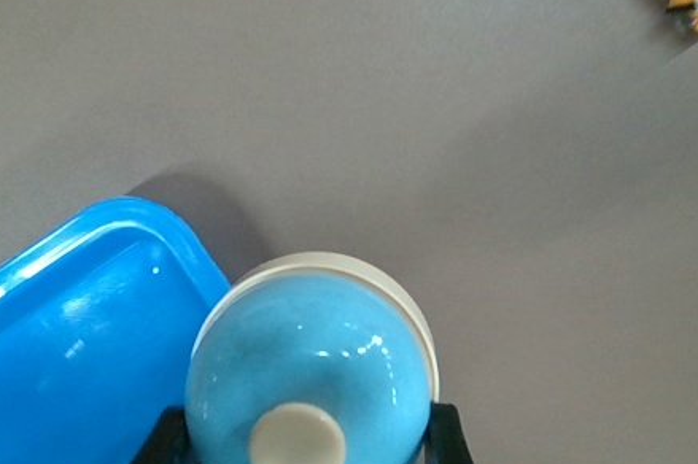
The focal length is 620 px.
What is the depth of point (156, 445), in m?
0.14
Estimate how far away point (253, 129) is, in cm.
29.4
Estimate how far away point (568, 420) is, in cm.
31.1
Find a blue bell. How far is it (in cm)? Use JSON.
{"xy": [310, 418], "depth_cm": 12.3}
